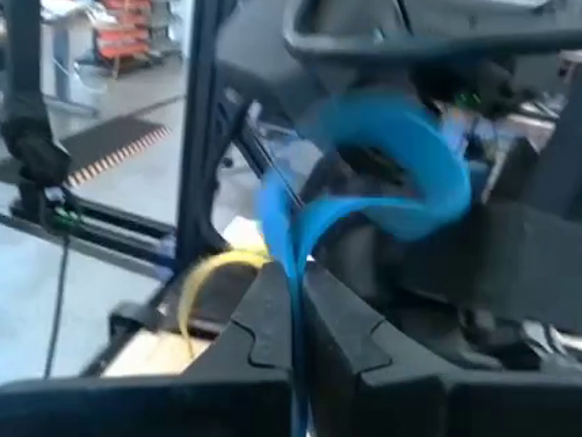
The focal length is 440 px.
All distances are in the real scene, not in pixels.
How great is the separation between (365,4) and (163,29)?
5134 millimetres

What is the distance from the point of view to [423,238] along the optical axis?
0.537 ft

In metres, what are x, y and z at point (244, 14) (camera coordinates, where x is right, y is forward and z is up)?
(-0.018, 0.165, 0.077)

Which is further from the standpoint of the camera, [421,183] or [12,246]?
[12,246]

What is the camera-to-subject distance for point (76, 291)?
5.079 ft

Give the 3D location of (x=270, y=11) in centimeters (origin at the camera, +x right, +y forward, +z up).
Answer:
(-0.7, 15.7, 7.4)

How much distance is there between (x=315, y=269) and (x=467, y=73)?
0.464ft

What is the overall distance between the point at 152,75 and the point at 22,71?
15.816 feet

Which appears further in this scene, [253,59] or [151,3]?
[151,3]

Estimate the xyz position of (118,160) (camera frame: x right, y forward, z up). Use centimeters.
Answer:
(-108.0, 267.5, 36.1)

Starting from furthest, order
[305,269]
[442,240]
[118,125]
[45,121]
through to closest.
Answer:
[118,125]
[45,121]
[442,240]
[305,269]

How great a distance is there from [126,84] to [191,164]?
14.420 ft

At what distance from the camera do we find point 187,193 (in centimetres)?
49.5

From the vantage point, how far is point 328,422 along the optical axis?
75 mm

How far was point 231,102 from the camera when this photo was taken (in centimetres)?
44.2

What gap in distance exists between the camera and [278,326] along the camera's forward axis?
0.073 m

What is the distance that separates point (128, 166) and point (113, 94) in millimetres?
1734

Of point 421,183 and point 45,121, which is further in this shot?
point 45,121

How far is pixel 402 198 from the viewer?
17.3cm

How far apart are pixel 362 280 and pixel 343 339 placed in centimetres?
9.8

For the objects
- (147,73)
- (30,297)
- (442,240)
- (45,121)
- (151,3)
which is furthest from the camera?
(147,73)

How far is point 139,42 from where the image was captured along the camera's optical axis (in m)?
4.312

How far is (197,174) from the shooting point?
48.2 cm
